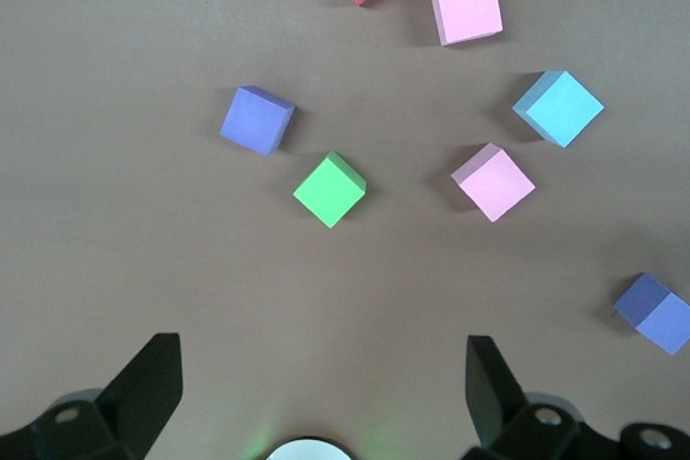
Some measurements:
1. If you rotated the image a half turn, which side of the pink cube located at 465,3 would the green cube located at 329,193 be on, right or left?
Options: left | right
right
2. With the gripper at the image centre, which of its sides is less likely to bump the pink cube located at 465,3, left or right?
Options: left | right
left
